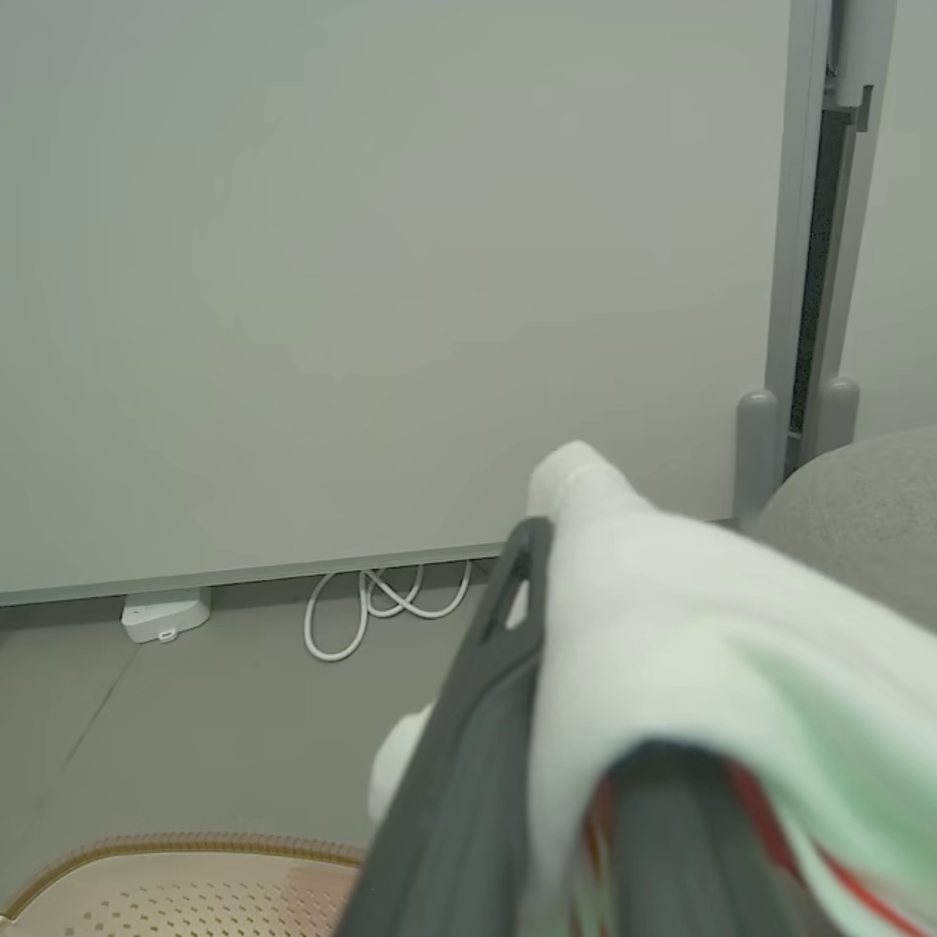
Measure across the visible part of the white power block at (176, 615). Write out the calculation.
Real size ≈ 9.6 cm
Edges: (123, 621), (208, 612)
Apparent size = √((208 − 123)² + (621 − 612)²) = 85 px
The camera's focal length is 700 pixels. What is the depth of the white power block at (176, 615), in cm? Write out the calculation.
Distance from the camera = focal length × real size ÷ apparent size = 700 × 9.6 ÷ 85 = 79.1 cm
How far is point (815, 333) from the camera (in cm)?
65.7
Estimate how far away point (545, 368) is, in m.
0.66
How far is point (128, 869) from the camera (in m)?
0.46
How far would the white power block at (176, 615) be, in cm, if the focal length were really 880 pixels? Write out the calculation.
Distance from the camera = focal length × real size ÷ apparent size = 880 × 9.6 ÷ 85 = 99.4 cm
